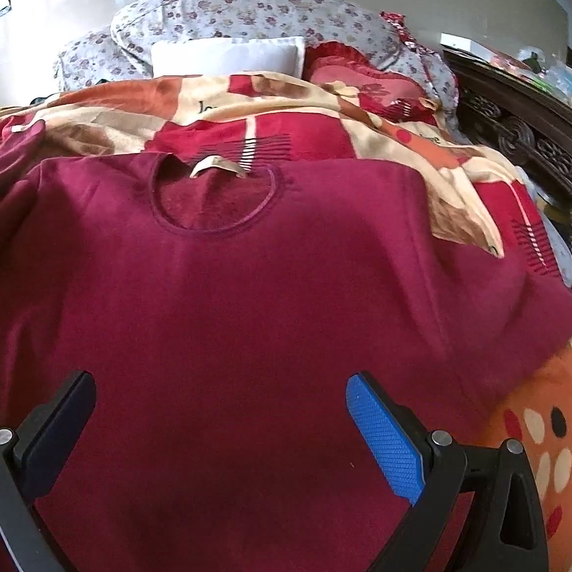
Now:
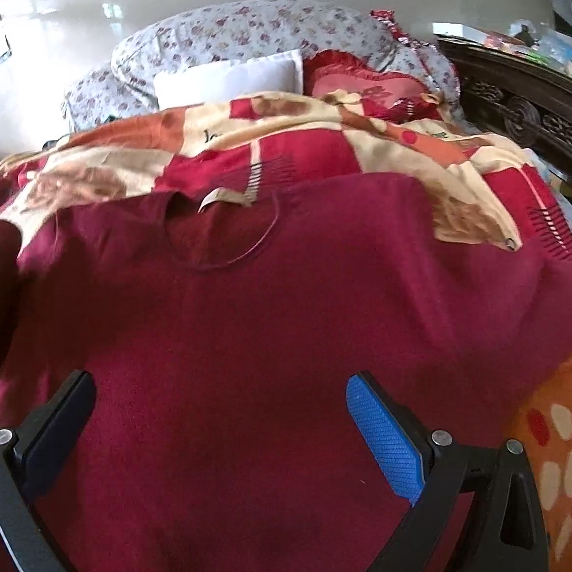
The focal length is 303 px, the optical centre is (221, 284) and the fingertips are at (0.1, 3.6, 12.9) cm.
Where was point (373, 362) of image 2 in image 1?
[365, 348]
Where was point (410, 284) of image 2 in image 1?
[404, 275]
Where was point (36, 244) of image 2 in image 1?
[16, 194]
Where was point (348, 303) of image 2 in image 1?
[342, 284]
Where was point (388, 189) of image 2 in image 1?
[388, 176]
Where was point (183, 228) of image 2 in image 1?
[174, 190]
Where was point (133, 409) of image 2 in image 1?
[113, 375]
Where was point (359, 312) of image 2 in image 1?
[353, 295]
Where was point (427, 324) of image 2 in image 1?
[418, 317]
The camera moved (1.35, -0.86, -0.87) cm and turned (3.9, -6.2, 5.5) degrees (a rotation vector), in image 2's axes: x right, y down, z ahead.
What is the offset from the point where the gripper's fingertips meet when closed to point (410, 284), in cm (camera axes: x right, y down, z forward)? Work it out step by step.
Match in image 1: (404, 275)
Lens distortion: significant, but it mostly cancels in the depth
With the camera's turn undone = (404, 275) rotated by (-3.9, 6.2, -5.5) degrees = (451, 275)
Parallax in x = 451 - 410 = 41 px
Pixels from centre = 451 - 221 = 230 px
Depth = (focal length * move right - pixels from centre * move ahead) / parallax = (303 * 1.35 - 230 * (-0.87)) / 41 = (409.05 - (-200.1)) / 41 = 609.15 / 41 = 14.9 cm
Right of the camera ≈ 10.8 cm
Down from the camera ≈ 0.0 cm
From the fingertips = (right, down, depth) - fingertips = (10.8, 0.0, 14.9) - (0.1, 3.6, 12.9) = (10.7, -3.6, 2.0) cm
Between the fingers? no
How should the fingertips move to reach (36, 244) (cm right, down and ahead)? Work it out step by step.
Match in image 1: (16, 194)
Lens distortion: too large to triangulate
Depth by eye ≈ 25.2 cm
Right of the camera ≈ -17.9 cm
Down from the camera ≈ -3.9 cm
From the fingertips = (right, down, depth) - fingertips = (-17.9, -3.9, 25.2) - (0.1, 3.6, 12.9) = (-18.0, -7.5, 12.3) cm
Between the fingers? no
